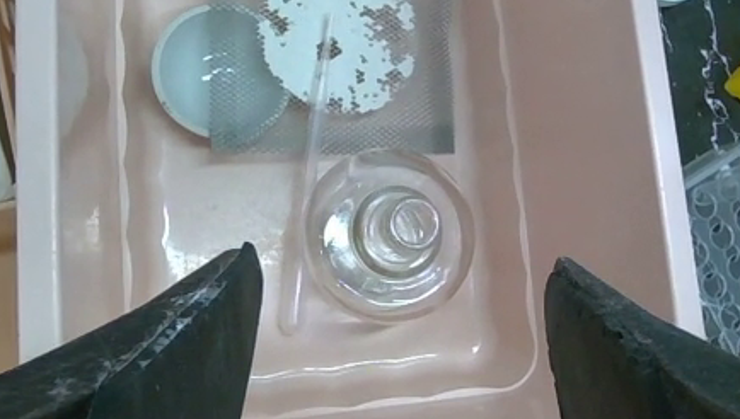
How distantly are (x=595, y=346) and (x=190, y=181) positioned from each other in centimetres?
27.6

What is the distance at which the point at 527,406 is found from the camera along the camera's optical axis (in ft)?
1.002

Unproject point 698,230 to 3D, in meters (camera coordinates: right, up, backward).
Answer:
(0.187, -0.012, -0.410)

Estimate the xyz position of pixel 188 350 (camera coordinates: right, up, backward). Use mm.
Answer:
(-26, -20, -109)

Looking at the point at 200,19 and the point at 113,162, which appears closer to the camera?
the point at 113,162

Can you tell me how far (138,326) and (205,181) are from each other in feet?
0.842

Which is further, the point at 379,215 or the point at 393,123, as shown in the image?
the point at 393,123

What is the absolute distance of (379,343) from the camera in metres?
0.366

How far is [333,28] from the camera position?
0.361m

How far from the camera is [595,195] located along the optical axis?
291 millimetres

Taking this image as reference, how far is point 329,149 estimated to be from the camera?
36.5 cm

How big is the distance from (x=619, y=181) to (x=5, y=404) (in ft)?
0.784

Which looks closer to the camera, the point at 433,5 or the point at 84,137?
the point at 84,137

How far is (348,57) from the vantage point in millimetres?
363

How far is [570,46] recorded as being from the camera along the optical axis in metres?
0.299

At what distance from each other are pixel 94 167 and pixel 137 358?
189 millimetres

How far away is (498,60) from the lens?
1.193 feet

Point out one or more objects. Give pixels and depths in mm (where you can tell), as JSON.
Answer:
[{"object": "clear glass dish", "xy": [389, 230]}, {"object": "thin clear rod", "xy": [304, 189]}, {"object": "round glass", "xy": [213, 68]}, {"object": "pink tub", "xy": [653, 189], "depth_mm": 255}]
